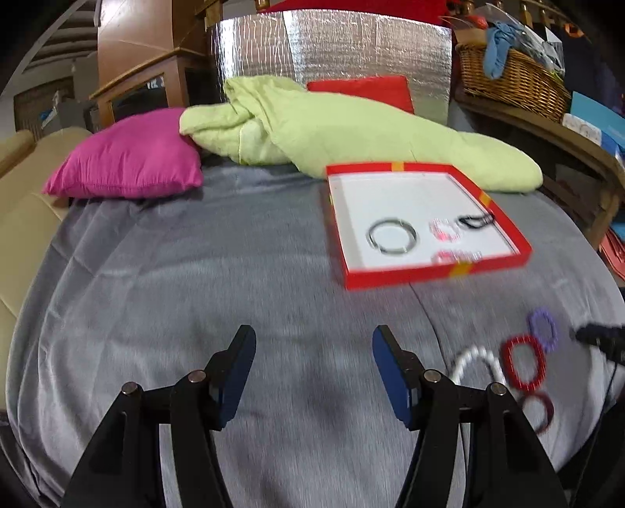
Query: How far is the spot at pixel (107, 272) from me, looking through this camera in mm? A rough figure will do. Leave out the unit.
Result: 297
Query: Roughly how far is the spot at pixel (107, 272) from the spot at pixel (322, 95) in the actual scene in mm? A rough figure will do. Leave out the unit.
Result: 516
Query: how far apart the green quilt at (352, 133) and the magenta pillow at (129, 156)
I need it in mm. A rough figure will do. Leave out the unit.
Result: 441
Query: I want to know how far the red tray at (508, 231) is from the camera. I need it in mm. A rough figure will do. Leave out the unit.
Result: 267
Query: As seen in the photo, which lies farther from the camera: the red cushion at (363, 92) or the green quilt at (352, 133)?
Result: red cushion
